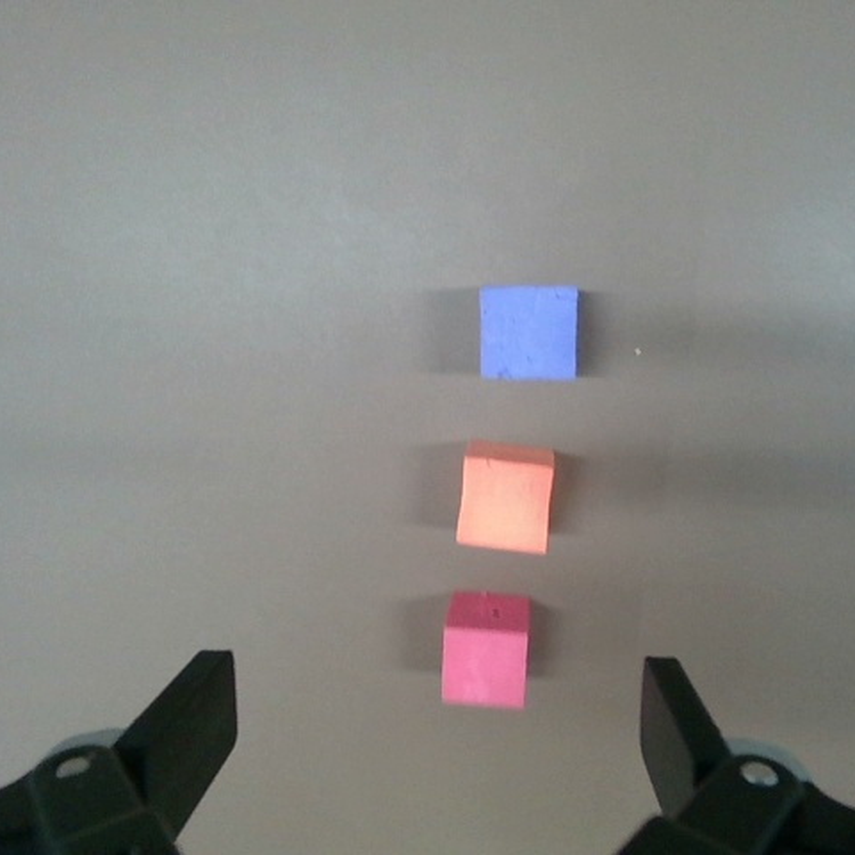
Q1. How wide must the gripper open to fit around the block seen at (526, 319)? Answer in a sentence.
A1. Side to side, the width of the block seen at (526, 319) is about 0.060 m.

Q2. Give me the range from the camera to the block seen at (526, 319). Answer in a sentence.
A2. In this image, the depth of the block seen at (526, 319) is roughly 0.441 m.

